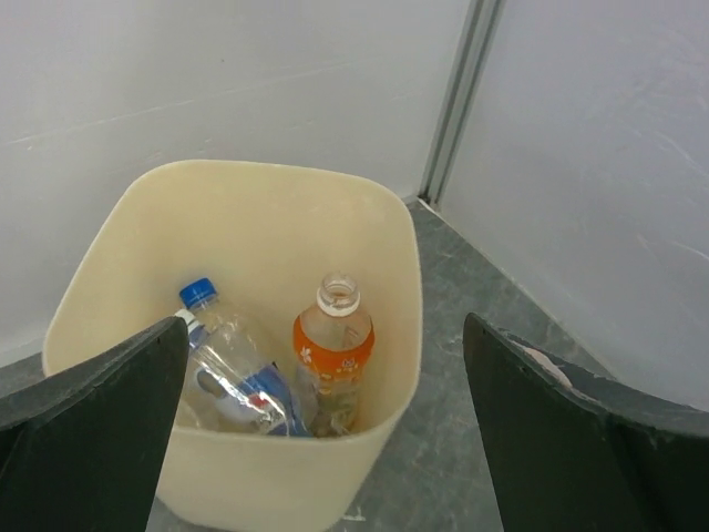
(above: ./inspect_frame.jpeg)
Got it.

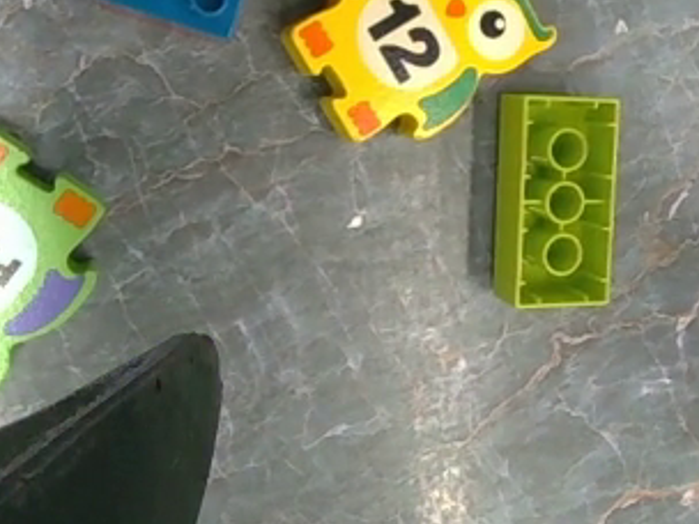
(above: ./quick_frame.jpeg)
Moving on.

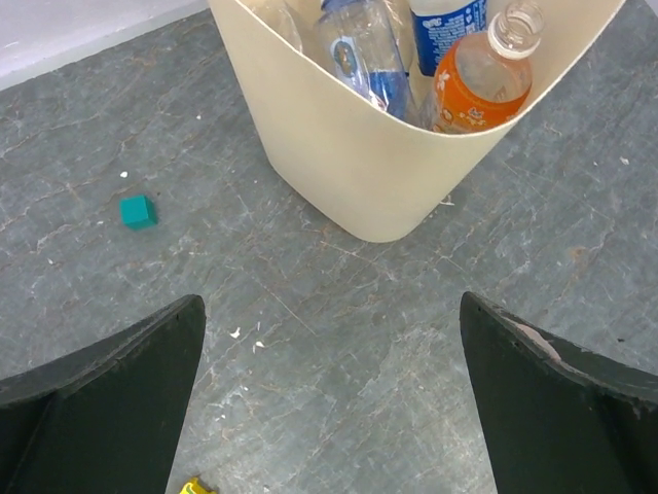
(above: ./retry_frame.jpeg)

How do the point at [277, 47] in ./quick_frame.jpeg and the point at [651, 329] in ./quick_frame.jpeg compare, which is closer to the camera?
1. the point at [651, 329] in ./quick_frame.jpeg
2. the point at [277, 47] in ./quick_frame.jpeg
2
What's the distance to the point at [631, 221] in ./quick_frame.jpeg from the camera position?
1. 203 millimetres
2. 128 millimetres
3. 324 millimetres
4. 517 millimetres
3
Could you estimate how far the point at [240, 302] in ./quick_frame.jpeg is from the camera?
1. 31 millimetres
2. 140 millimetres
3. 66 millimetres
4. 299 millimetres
4
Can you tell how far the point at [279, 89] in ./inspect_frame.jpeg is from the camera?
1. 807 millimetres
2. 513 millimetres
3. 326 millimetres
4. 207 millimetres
2
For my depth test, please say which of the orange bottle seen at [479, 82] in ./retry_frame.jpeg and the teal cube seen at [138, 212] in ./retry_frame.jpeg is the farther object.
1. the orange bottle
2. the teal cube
2
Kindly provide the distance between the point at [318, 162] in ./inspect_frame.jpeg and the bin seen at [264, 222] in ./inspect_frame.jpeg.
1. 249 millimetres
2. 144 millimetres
1
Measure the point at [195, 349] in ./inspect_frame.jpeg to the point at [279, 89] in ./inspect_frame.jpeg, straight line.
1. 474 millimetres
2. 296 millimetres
2
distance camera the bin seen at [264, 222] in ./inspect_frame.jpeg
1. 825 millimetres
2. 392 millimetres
2
